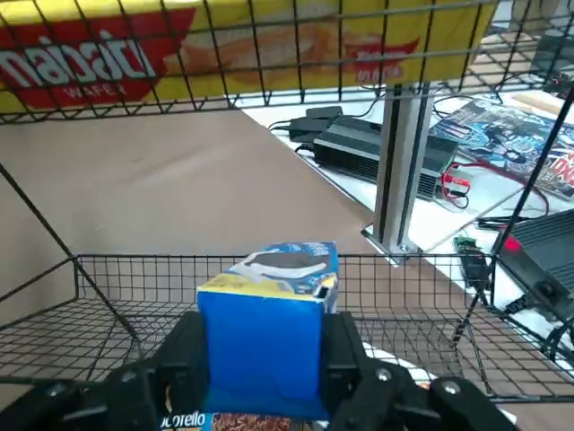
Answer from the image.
[INFO] camera-to-point (479, 187) distance (millimetres): 614
[INFO] point (368, 65) depth estimate (millimetres): 114
[INFO] distant one of point (229, 240), point (124, 325): point (229, 240)
[INFO] point (32, 152) depth (millimetres): 869
